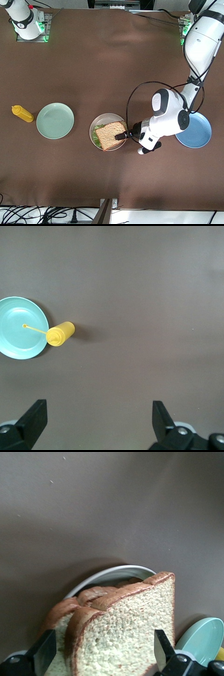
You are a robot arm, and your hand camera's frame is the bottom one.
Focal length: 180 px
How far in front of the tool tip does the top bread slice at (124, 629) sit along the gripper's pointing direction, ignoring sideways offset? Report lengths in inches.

1.0

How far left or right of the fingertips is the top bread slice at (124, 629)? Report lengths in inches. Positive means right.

+0.7

